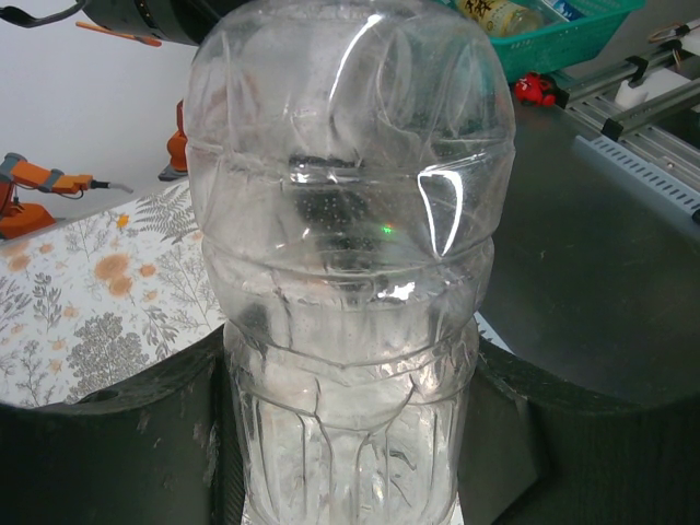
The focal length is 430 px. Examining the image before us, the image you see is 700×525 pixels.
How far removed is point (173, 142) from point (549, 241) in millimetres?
600

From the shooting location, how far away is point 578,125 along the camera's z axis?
0.707 m

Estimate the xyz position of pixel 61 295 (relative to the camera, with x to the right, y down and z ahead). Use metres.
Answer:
(-0.377, 0.043, 0.563)

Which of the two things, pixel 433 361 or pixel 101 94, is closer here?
pixel 433 361

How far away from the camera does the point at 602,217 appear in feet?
1.895

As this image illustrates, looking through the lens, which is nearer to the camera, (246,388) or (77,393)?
(246,388)

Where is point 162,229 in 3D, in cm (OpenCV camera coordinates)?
(-26.8, -5.0, 62.5)

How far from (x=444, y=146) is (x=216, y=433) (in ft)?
0.256

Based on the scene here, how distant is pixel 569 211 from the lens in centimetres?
58.7

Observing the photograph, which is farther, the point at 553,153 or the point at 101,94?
the point at 553,153

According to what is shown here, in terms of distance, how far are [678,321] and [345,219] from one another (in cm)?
55.5

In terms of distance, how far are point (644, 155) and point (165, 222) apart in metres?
0.732

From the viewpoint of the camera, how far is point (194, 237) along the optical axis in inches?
23.95

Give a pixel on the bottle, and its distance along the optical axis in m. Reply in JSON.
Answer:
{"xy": [350, 273], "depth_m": 0.070}

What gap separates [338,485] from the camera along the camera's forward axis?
3.46 inches

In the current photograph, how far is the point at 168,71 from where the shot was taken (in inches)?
24.98

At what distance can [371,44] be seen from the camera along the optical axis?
6.7 cm

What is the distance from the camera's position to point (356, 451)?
0.084 meters
